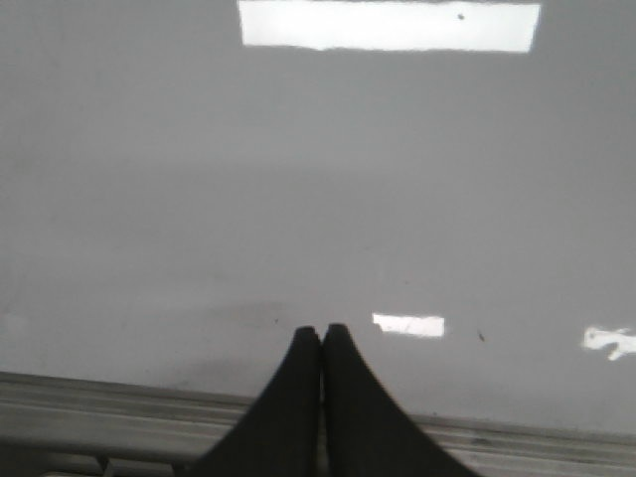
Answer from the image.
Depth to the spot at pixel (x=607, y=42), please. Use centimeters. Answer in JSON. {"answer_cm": 17.7}
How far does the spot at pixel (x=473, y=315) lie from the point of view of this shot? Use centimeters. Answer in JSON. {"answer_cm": 18.1}
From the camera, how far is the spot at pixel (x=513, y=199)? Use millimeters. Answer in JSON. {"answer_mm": 179}
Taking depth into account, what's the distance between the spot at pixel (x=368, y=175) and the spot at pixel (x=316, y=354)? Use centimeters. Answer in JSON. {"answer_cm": 9.6}
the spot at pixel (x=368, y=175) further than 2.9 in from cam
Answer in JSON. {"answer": true}
